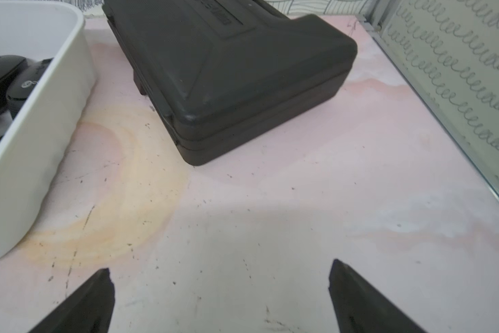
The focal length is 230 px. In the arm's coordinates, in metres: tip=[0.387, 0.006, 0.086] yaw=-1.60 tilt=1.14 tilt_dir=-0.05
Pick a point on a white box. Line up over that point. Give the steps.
White box: pixel (14, 174)
Where the gripper would land: (217, 303)
Gap right in the image: about -0.130 m
Gap up in the image: about 0.056 m
Image right, in the arm's axes = (cos(yaw), sin(yaw)) = (cos(-1.60), sin(-1.60)) = (-0.029, -1.000)
Image up, in the arm's axes = (-sin(yaw), cos(yaw)) = (1.000, -0.029)
Move = gap right * image right + gap up * image up = -0.130 * (-0.029, -1.000) + 0.056 * (1.000, -0.029) = (0.060, 0.128) m
New position = tip + move = (0.387, 0.006) + (0.060, 0.128) = (0.447, 0.134) m
Length of the move = sqrt(0.060^2 + 0.128^2) = 0.141 m
Lined up before moving (within 0.02 m)? 0.141 >= 0.02, so no
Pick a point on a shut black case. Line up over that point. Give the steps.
Shut black case: pixel (226, 65)
Where the gripper would land: (217, 303)
Gap right in the image: about 0.004 m
Gap up in the image: about 0.143 m
Image right, in the arm's axes = (cos(yaw), sin(yaw)) = (cos(-1.60), sin(-1.60)) = (-0.029, -1.000)
Image up, in the arm's axes = (-sin(yaw), cos(yaw)) = (1.000, -0.029)
Move = gap right * image right + gap up * image up = 0.004 * (-0.029, -1.000) + 0.143 * (1.000, -0.029) = (0.143, -0.008) m
New position = tip + move = (0.387, 0.006) + (0.143, -0.008) = (0.530, -0.002) m
Length of the move = sqrt(0.143^2 + (-0.008)^2) = 0.143 m
Lined up before moving (within 0.02 m)? 0.143 >= 0.02, so no
